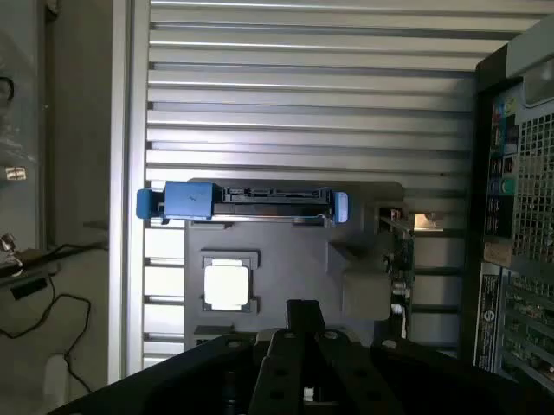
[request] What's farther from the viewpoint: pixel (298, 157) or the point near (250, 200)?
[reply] pixel (298, 157)
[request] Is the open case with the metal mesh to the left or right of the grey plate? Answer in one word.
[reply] Right
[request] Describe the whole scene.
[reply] A dark grey plate sits on a ribbed metal surface, with a bright white square in a holder and a long blue and black part lying across its upper edge. A black gripper reaches in from the bottom of the view. An open case with a mesh panel stands on the right, and loose dark cables lie on the left.
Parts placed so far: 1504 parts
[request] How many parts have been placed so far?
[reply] So far, 1504 parts have been placed.
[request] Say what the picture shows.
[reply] The picture shows a top-down view of a ribbed metal work surface holding a grey plate with a white square and a blue and black part, with a black gripper at the bottom.
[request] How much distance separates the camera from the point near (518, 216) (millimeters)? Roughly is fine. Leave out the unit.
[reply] 279
